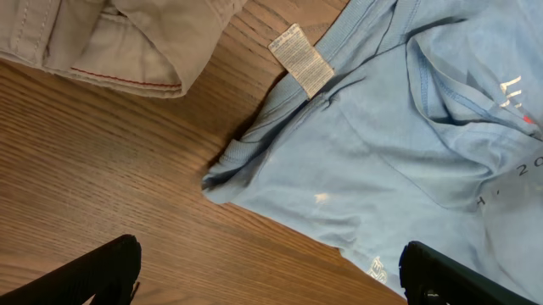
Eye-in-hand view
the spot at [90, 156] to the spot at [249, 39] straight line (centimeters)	14.3
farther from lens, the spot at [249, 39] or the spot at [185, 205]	spot at [185, 205]
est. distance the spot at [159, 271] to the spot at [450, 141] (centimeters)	29.8
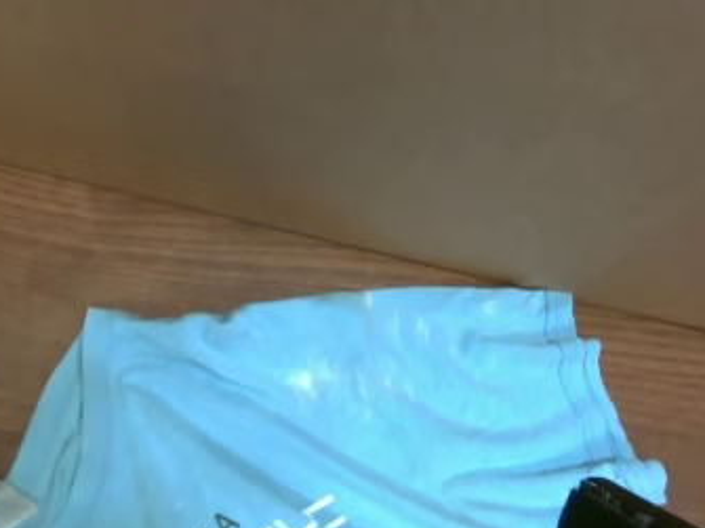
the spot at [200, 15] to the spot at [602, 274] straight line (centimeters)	29.7
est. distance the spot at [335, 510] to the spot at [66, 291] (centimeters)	21.0
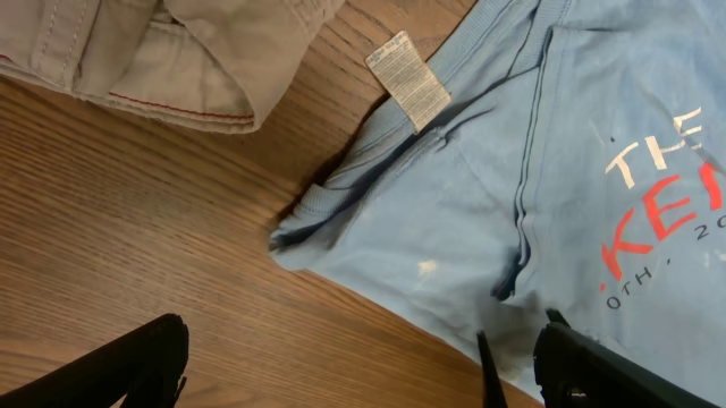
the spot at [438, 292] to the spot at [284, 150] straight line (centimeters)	14.7
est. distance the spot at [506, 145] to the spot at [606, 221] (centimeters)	11.2
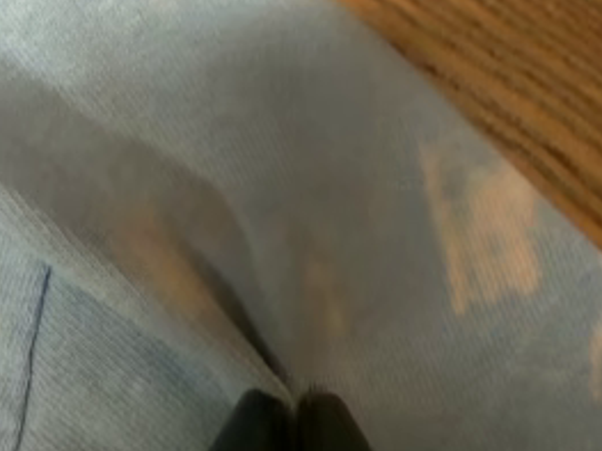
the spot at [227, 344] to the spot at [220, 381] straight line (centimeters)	0.5
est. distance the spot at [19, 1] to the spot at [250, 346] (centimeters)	5.8
